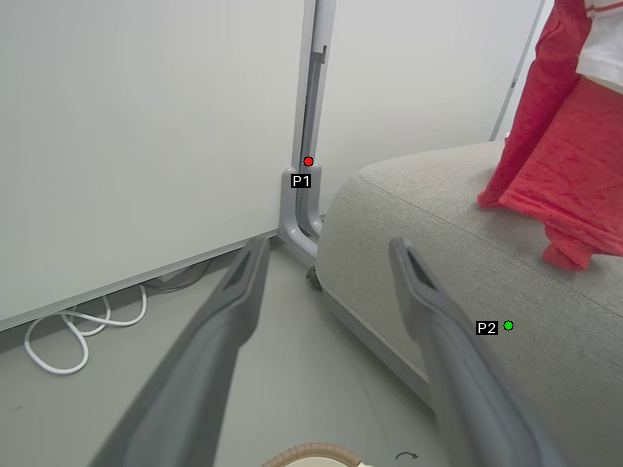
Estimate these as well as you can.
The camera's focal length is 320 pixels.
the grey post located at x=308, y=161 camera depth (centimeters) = 78
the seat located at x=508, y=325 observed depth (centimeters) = 33
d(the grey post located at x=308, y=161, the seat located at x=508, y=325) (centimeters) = 57
